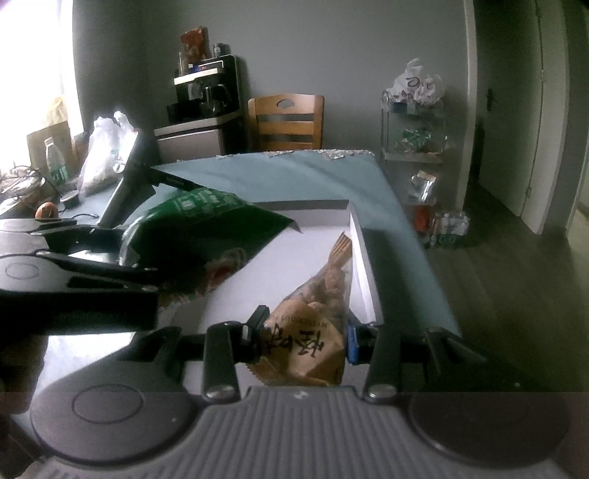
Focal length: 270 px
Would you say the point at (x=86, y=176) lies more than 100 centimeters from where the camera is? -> No.
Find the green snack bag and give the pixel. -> (x=206, y=228)
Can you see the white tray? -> Yes.
